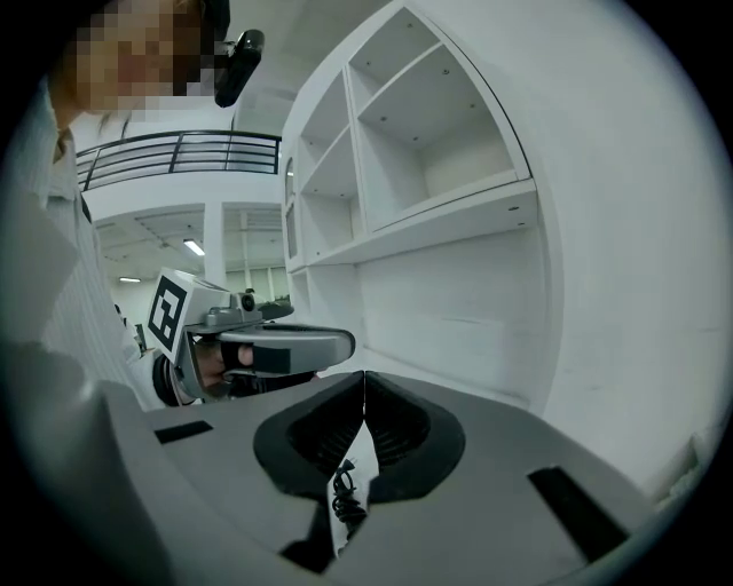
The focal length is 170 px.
**Which one is farther, camera-wise: the surface at x=344, y=234 or the surface at x=513, y=397?**
the surface at x=344, y=234

**how far away is the surface at x=517, y=324 from the camera in this shot**
0.33 meters

**The surface at x=344, y=234 to the surface at x=514, y=311, how far?**
0.69 meters

**Looking at this photo, what's the depth of the surface at x=420, y=239?**
0.39 meters

